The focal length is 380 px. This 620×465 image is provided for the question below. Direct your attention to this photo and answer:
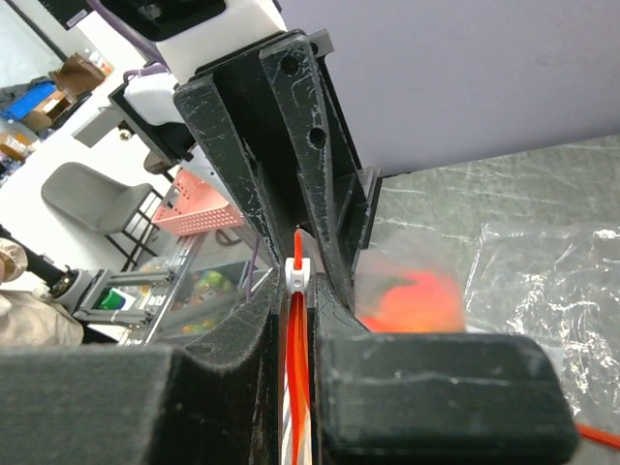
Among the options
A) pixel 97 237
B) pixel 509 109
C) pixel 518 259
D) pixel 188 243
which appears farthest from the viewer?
pixel 97 237

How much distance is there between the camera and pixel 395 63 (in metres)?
0.66

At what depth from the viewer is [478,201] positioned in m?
0.67

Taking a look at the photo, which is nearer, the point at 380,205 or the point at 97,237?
the point at 380,205

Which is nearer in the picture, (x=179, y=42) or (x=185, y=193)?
(x=179, y=42)

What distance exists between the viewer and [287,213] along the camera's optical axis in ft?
0.68

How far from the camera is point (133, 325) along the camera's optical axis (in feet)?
3.00

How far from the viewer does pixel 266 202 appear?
180 mm

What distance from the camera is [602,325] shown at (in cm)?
45.8

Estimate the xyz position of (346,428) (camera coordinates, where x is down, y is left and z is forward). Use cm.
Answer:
(1.7, -0.3, 3.3)

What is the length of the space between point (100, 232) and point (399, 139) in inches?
88.16

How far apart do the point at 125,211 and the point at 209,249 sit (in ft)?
5.52

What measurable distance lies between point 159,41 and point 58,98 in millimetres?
3102

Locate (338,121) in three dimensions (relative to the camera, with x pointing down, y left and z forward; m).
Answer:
(-0.058, -0.011, 0.204)

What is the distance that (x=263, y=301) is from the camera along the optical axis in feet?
0.36

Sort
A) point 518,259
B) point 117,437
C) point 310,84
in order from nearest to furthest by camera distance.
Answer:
point 117,437
point 310,84
point 518,259

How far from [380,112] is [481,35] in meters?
0.22

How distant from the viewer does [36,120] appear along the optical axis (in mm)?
2537

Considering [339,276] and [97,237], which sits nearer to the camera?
[339,276]

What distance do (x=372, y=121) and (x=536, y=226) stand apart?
36.0cm

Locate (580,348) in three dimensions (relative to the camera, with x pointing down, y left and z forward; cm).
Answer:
(14.3, -31.7, 45.3)

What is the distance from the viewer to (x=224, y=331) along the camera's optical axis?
86 mm

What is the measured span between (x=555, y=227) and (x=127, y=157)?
2.92m
